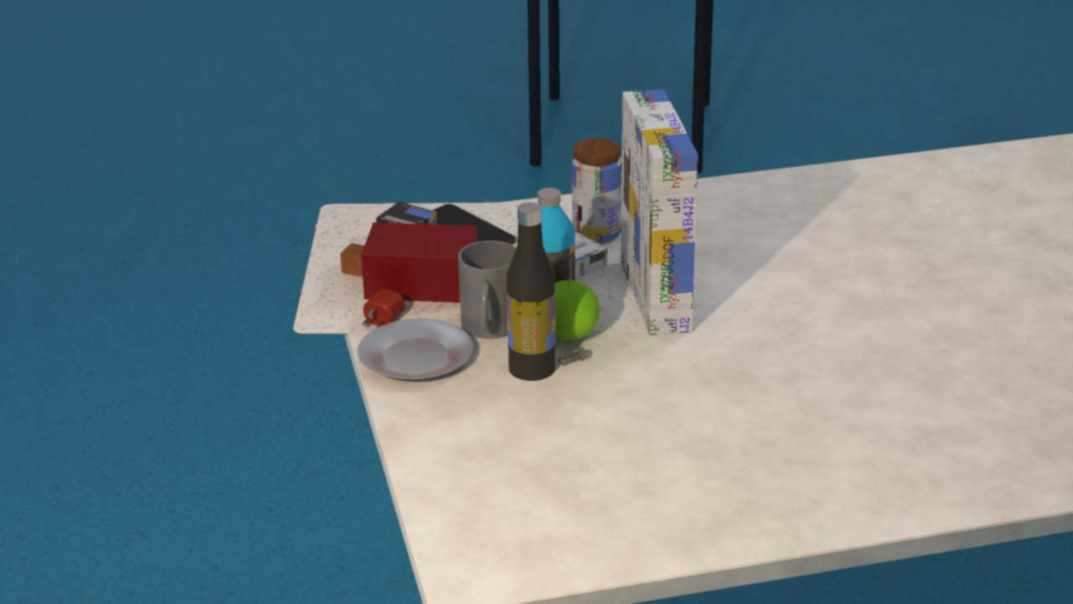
the bottle at 531,301 further from lens than point 187,17
Format: JSON -> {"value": false}
point 391,210 further from lens than point 548,291
Format: JSON -> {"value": true}
the cube at 352,260 further from lens than point 764,76
Format: JSON -> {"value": false}
